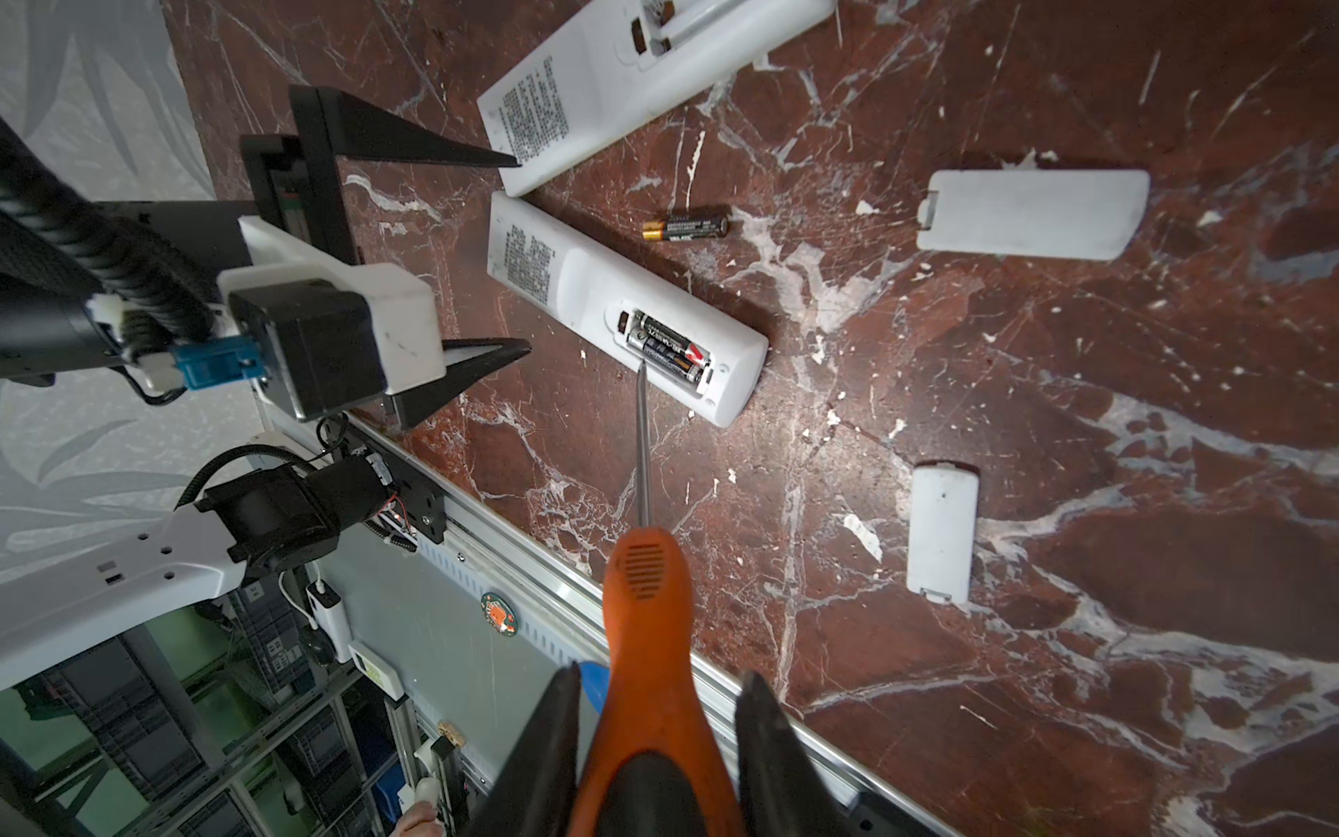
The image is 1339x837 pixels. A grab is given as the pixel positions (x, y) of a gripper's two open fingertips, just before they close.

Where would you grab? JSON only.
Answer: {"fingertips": [[877, 525], [1018, 547]]}

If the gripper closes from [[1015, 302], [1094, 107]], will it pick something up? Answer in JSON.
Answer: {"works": true}

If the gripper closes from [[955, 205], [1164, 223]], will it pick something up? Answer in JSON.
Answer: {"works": false, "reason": "finger_hits_object"}

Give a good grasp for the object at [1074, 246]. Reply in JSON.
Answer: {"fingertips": [[999, 285], [1046, 130]]}

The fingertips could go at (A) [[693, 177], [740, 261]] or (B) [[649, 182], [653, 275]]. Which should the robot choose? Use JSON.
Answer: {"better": "A", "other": "blocked"}

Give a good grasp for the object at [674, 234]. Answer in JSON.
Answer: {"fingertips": [[686, 190], [688, 263]]}

